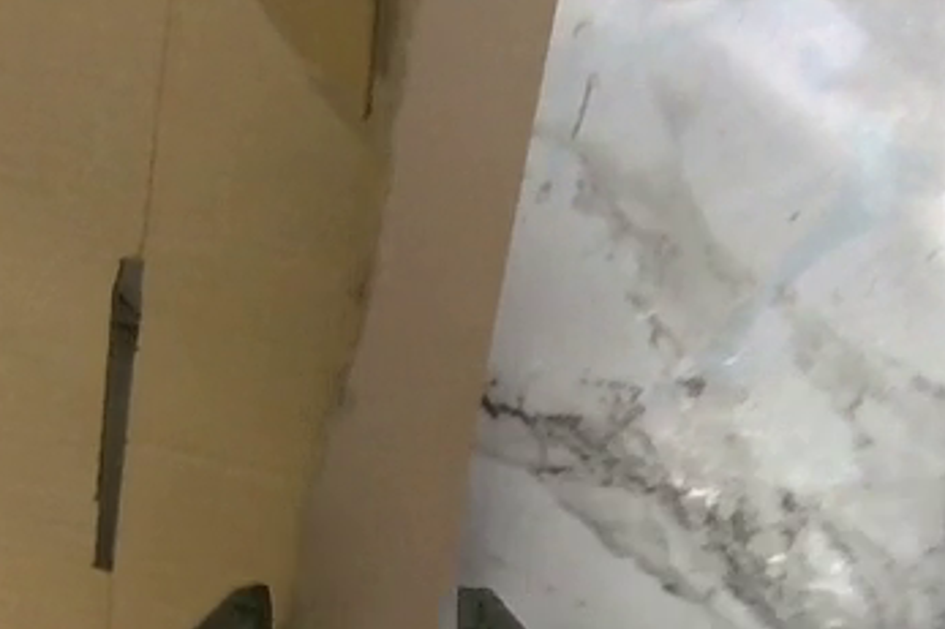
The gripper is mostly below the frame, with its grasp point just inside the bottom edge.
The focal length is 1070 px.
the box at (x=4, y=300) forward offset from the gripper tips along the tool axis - 0.073 metres.
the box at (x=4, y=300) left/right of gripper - Left.
